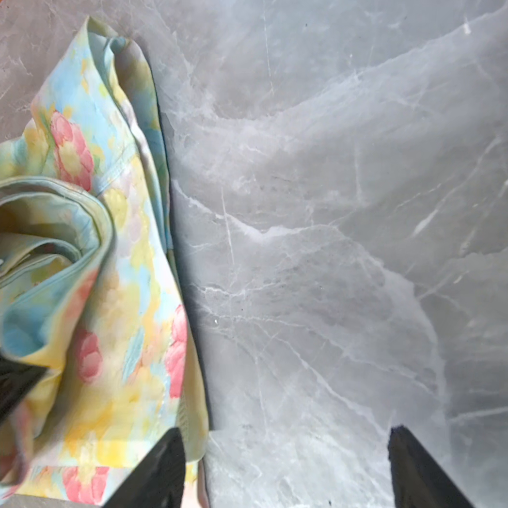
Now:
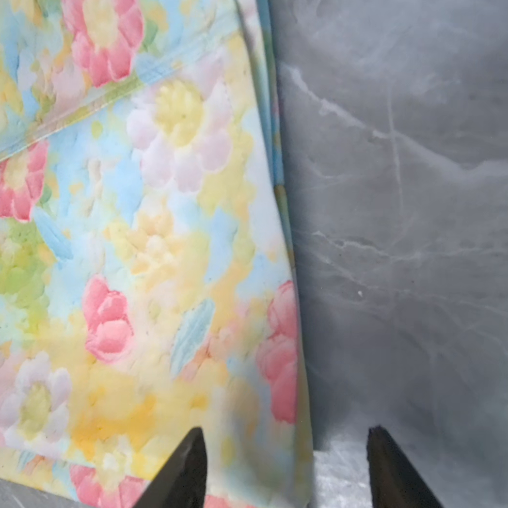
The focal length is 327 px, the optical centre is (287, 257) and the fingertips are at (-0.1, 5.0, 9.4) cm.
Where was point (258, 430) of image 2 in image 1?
[162, 407]
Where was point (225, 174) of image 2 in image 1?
[140, 242]
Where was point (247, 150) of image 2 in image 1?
[148, 225]
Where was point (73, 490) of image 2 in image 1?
[63, 490]
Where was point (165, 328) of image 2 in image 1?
[119, 352]
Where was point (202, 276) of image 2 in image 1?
[137, 311]
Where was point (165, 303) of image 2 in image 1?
[118, 334]
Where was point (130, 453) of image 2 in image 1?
[95, 442]
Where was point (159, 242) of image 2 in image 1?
[113, 293]
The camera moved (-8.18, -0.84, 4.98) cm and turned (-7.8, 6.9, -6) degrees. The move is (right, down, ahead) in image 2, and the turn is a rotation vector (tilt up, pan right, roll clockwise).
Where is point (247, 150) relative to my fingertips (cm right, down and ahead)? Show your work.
Same point in image 1: (148, 225)
Lens distortion: small
With the camera's turn undone = (148, 225) rotated by (7.8, -6.9, 6) degrees = (101, 158)
Shift in x = 101 - 247 = -146 px
Pixels from centre = 101 - 287 = -186 px
Depth = (focal length · move right - pixels from centre · move ahead) / shift = (327 · (-8.18) - (-186) · 4.98) / (-146) = (-2674.86 - (-926.28)) / (-146) = -1748.58 / (-146) = 12.0 cm
Right of the camera ≈ -1.4 cm
Down from the camera ≈ -3.7 cm
Offset = (right, down, depth) - fingertips = (-1.4, -3.7, 12.0) - (-0.1, 5.0, 9.4) = (-1.3, -8.7, 2.6) cm
If I closed now, would that point be between the fingertips? no
